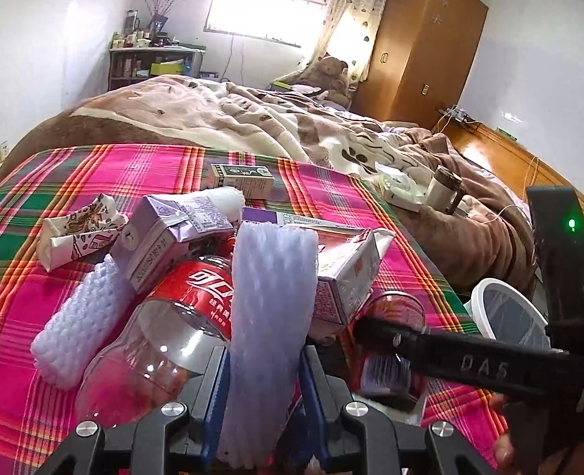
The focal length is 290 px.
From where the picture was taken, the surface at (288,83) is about 2.255 metres away.
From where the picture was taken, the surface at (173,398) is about 0.090 metres away.
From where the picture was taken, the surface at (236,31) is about 2.067 metres away.
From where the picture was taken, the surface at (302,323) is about 0.107 metres away.
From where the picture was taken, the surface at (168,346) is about 0.105 metres away.
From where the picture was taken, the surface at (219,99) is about 1.063 metres away.
